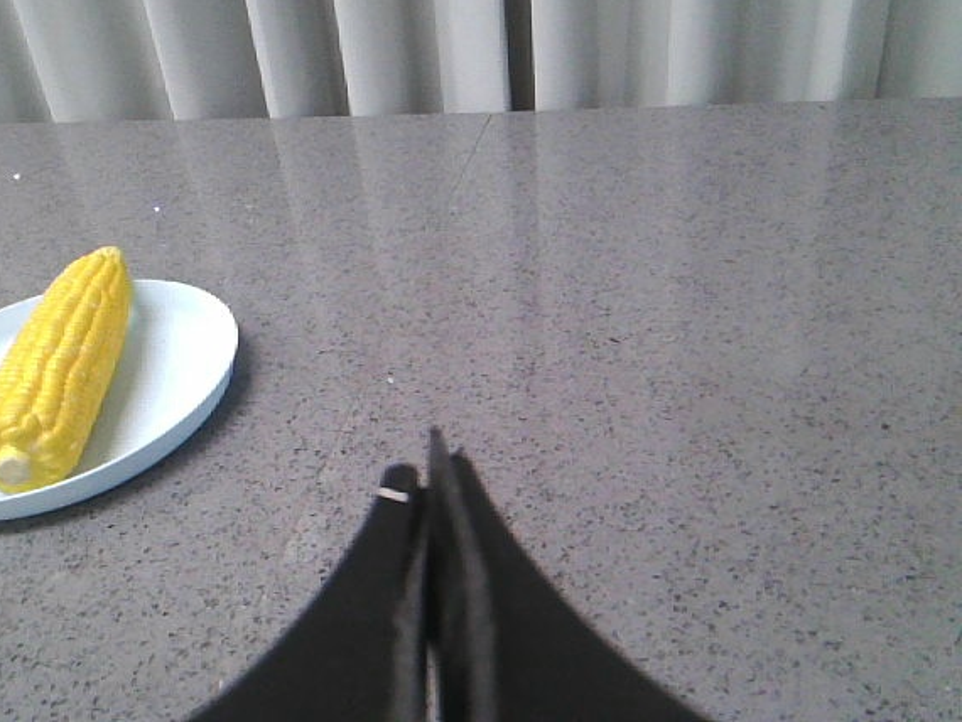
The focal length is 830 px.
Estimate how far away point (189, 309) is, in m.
0.479
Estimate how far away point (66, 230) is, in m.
0.634
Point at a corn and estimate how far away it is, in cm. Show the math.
Position in the image: (37, 410)
Edge pixels: (13, 346), (105, 392)
Size in pixels = √((105 - 13)² + (392 - 346)²) = 103 px
Actual size ≈ 4.9 cm
Depth = focal length · actual size / size in pixels = 830 · 4.9 / 103 = 39.5 cm
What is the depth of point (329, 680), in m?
0.066
